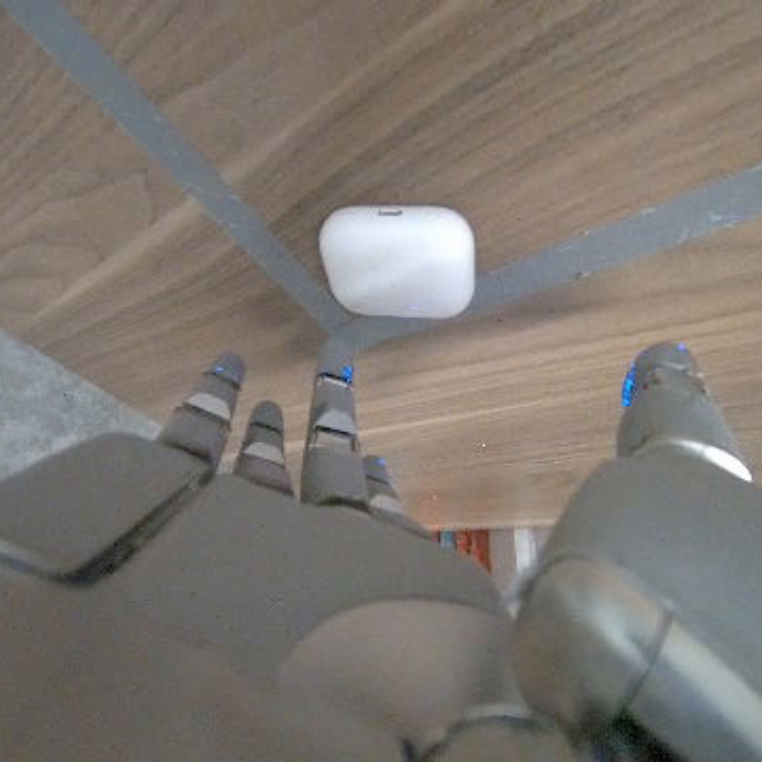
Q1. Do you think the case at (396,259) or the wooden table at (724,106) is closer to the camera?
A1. the wooden table

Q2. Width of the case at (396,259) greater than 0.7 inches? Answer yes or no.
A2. yes

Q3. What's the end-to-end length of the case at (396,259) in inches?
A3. roughly 2 inches

